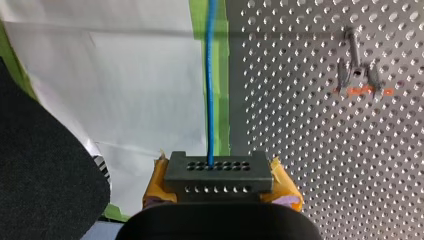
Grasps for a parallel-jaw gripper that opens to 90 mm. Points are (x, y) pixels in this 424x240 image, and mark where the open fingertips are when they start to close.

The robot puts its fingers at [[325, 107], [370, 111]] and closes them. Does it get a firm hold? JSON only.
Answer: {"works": false, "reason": "misses"}

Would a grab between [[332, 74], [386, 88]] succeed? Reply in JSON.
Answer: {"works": true}

